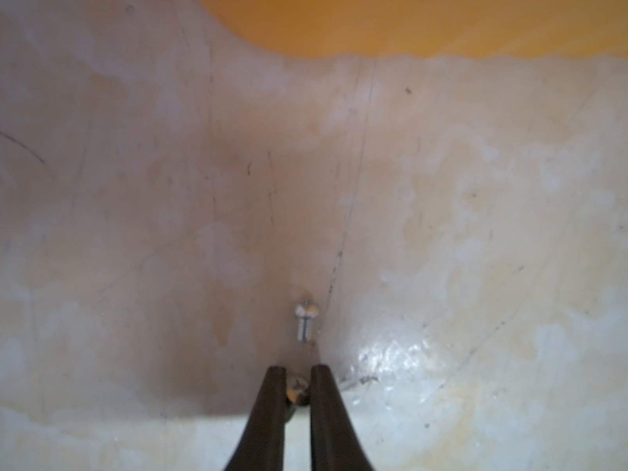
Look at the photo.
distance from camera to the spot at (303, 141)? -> 3.4 inches.
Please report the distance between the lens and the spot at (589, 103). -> 3.8 inches.
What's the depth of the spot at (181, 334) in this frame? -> 3.6 inches.
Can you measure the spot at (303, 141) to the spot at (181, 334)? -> 3.0 inches.
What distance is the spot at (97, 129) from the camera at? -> 3.1 inches.
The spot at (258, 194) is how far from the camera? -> 3.5 inches.
